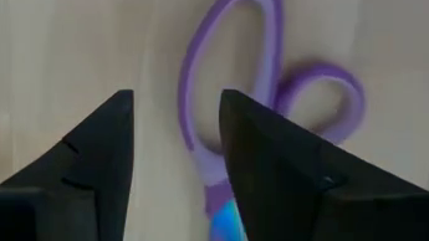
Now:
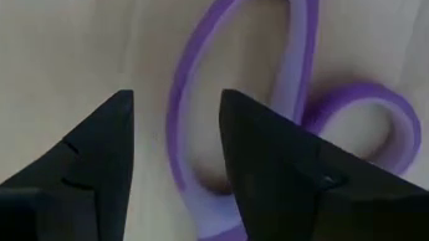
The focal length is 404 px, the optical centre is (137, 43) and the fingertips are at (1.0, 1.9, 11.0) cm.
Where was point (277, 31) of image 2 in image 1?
[256, 30]
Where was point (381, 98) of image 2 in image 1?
[334, 77]
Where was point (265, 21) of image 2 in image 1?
[246, 22]
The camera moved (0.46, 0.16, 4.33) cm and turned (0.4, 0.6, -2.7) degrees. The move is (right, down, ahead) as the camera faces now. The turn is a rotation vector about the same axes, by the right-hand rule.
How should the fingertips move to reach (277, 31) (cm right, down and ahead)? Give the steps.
Match in image 1: (256, 30)
Lens distortion: small
Without the rotation = (256, 30) rotated by (-0.4, -0.6, 2.7) degrees = (252, 38)
Shift in x = 252 - 277 = -25 px
Pixels from centre = 252 - 137 = 115 px
Depth = (focal length · move right - pixels from centre · move ahead) / shift = (404 · 0.46 - 115 · 4.33) / (-25) = (185.84 - 497.95) / (-25) = -312.11 / (-25) = 12.5 cm
Right of the camera = (x - centre x) · depth / focal length = (277 - 137) · 12.5 / 404 = 4.3 cm
Down from the camera = (y - centre y) · depth / focal length = (31 - 43) · 12.5 / 404 = -0.4 cm
Offset = (right, down, depth) - fingertips = (4.3, -0.4, 12.5) - (1.0, 1.9, 11.0) = (3.3, -2.3, 1.5) cm
Between the fingers? no
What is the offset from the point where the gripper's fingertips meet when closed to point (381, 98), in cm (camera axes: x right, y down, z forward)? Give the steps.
Match in image 1: (334, 77)
Lens distortion: small
Without the rotation = (334, 77) rotated by (-0.4, -0.6, 2.7) degrees = (327, 89)
Shift in x = 327 - 381 = -54 px
Pixels from centre = 327 - 137 = 190 px
Depth = (focal length · move right - pixels from centre · move ahead) / shift = (404 · 0.46 - 190 · 4.33) / (-54) = (185.84 - 822.7) / (-54) = -636.86 / (-54) = 11.8 cm
Right of the camera = (x - centre x) · depth / focal length = (381 - 137) · 11.8 / 404 = 7.1 cm
Down from the camera = (y - centre y) · depth / focal length = (98 - 43) · 11.8 / 404 = 1.6 cm
Offset = (right, down, depth) - fingertips = (7.1, 1.6, 11.8) - (1.0, 1.9, 11.0) = (6.1, -0.3, 0.8) cm
Between the fingers? no
